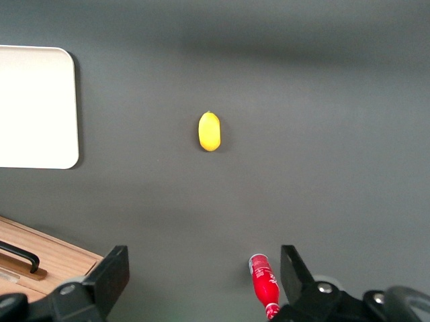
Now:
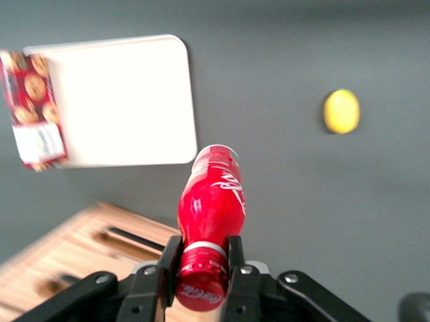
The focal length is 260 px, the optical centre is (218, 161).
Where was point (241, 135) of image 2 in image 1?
[122, 146]
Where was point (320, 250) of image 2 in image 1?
[196, 263]
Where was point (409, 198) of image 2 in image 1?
[272, 214]
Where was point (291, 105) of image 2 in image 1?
[168, 123]
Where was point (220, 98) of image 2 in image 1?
[103, 110]
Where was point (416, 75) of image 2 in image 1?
[272, 107]
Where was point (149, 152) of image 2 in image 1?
[30, 156]
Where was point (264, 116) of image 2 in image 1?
[144, 130]
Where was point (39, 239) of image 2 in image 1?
out of view
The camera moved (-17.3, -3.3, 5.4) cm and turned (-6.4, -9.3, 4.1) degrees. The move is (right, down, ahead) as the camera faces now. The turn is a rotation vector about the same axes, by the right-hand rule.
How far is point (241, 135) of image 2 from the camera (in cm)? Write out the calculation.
Match in image 1: (122, 146)
Lens distortion: small
With the camera's turn undone = (122, 146) rotated by (6.4, 9.3, -4.1) degrees = (165, 123)
Disparity in x = 165 - 241 = -76 px
Pixels from centre = 165 - 218 = -53 px
Depth = (focal length * move right - pixels from centre * move ahead) / disparity = (260 * (-17.3) - (-53) * 5.4) / (-76) = (-4498 - (-286.2)) / (-76) = -4211.8 / (-76) = 55.4 cm
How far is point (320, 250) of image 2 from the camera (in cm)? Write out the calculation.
Match in image 1: (196, 263)
Lens distortion: small
With the camera's turn undone = (196, 263) rotated by (6.4, 9.3, -4.1) degrees = (244, 231)
Disparity in x = 244 - 320 = -76 px
Pixels from centre = 244 - 218 = 26 px
Depth = (focal length * move right - pixels from centre * move ahead) / disparity = (260 * (-17.3) - 26 * 5.4) / (-76) = (-4498 - 140.4) / (-76) = -4638.4 / (-76) = 61.0 cm
